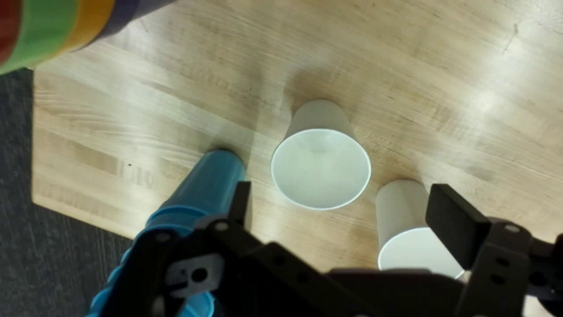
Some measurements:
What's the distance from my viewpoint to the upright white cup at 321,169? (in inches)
The camera is 12.1 inches from the upright white cup at 321,169.
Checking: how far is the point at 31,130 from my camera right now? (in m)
Depth: 1.558 meters.
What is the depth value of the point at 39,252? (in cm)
The depth is 198.8 centimeters.
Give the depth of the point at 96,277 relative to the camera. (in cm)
It's about 204.3 centimeters away.
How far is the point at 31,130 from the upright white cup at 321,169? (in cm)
Roughly 177.3 centimeters in a straight line.
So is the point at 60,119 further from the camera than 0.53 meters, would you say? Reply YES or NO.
NO
